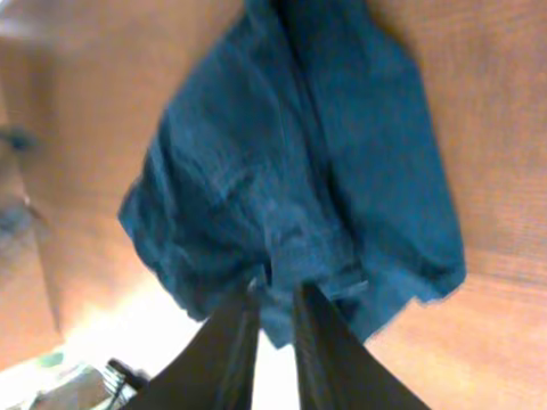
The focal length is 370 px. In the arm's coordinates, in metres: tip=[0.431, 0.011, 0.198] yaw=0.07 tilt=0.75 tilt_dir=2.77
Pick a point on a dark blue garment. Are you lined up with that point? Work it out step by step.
Dark blue garment: pixel (286, 195)
Where the gripper would land if lowered straight down: (473, 225)
Error right in the image ≈ -0.105 m
Error up in the image ≈ 0.019 m
Image right, in the arm's axes = (cos(yaw), sin(yaw)) = (cos(0.07), sin(0.07)) = (0.998, 0.070)
Image up, in the arm's axes = (-sin(yaw), cos(yaw)) = (-0.070, 0.998)
Move = error right * image right + error up * image up = -0.105 * (0.998, 0.070) + 0.019 * (-0.070, 0.998) = (-0.106, 0.012) m
Goal = tip + move = (0.431, 0.011) + (-0.106, 0.012) = (0.325, 0.023) m
Length of the move = sqrt((-0.106)^2 + 0.012^2) = 0.107 m
Lined up (within 0.02 m)? 0.107 >= 0.02, so no
